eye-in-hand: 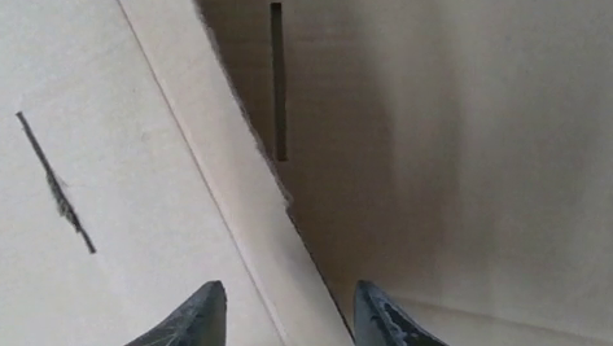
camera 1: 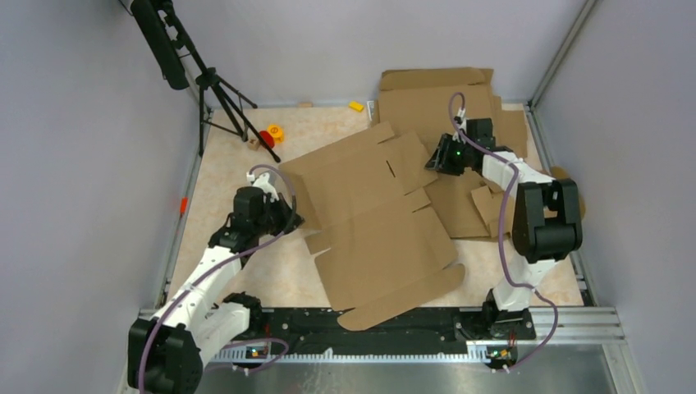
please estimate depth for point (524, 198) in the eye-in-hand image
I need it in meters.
Point (524, 198) in the eye-in-hand image has a depth from the camera of 0.142 m.
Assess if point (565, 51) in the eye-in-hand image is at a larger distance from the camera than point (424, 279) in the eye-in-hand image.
nope
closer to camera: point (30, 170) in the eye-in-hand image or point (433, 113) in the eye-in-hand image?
Comparing point (30, 170) in the eye-in-hand image with point (433, 113) in the eye-in-hand image, the nearer to the camera is point (433, 113) in the eye-in-hand image.
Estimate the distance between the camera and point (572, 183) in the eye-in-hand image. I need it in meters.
The image puts point (572, 183) in the eye-in-hand image at a depth of 0.136 m.
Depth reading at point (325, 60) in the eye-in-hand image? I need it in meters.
Along the camera's viewing axis, point (325, 60) in the eye-in-hand image is 0.164 m out.
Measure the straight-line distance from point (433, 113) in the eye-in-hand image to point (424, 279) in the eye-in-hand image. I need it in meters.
Measured point to point, point (433, 113) in the eye-in-hand image and point (424, 279) in the eye-in-hand image are 0.047 m apart.
